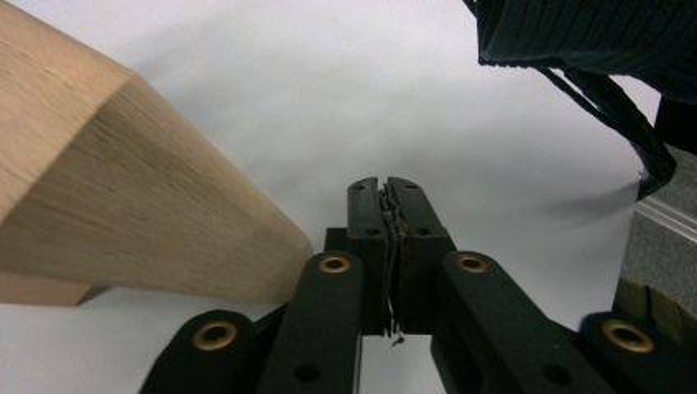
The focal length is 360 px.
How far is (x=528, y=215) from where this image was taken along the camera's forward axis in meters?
0.20

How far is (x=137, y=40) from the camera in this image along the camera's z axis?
262mm

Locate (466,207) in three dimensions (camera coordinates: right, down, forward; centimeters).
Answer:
(6.4, 0.5, 19.3)

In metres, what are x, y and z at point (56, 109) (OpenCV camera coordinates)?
(-0.042, -0.013, 0.051)

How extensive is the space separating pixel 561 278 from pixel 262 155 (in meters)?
0.17

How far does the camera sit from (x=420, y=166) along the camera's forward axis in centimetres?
20.9

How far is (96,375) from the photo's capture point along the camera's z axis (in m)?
0.13

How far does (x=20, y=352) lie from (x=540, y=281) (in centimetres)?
21.6

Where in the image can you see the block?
(106, 189)

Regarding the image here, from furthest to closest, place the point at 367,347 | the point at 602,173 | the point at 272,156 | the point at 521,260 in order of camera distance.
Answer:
1. the point at 602,173
2. the point at 272,156
3. the point at 521,260
4. the point at 367,347

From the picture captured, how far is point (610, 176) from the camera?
221 mm

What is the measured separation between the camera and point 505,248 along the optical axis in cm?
17.9

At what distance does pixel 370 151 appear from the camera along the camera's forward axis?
0.698 ft

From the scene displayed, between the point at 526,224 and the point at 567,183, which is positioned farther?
the point at 567,183

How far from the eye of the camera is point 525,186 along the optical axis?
0.21 m

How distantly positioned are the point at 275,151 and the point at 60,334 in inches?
4.92

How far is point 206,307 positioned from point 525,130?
0.22 meters

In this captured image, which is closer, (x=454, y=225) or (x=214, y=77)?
(x=454, y=225)
